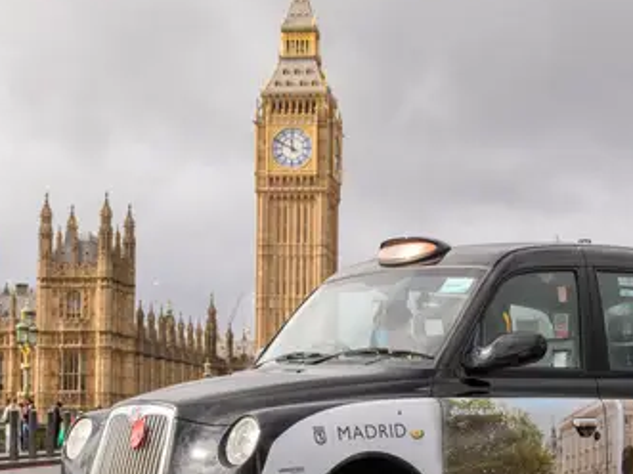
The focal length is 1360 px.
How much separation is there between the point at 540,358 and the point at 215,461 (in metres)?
1.78

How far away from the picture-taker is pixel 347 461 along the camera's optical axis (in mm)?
6271

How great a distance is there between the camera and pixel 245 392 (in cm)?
637

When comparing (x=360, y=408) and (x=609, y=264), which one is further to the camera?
(x=609, y=264)

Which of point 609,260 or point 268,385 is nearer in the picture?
point 268,385

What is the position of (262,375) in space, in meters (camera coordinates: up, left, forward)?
(-0.70, 0.27, 6.83)

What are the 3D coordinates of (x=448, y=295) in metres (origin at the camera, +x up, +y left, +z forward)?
(-0.31, -0.69, 7.12)

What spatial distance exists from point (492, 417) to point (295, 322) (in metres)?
1.55

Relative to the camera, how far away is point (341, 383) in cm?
648

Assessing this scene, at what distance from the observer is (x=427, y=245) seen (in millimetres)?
7519

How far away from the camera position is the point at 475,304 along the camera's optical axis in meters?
6.95

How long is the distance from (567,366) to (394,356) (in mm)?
1010

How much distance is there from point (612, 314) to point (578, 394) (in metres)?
0.67

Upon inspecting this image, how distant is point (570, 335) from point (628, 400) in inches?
19.1

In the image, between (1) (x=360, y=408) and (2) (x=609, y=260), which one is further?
(2) (x=609, y=260)

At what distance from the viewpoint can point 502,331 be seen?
7.06 m

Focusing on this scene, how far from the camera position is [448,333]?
6.86m

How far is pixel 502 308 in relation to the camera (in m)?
7.10

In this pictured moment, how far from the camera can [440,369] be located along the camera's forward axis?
265 inches

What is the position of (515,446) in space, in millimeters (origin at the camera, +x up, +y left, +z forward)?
(-1062, -1008, 6802)

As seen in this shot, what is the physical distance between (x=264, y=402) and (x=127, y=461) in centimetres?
74
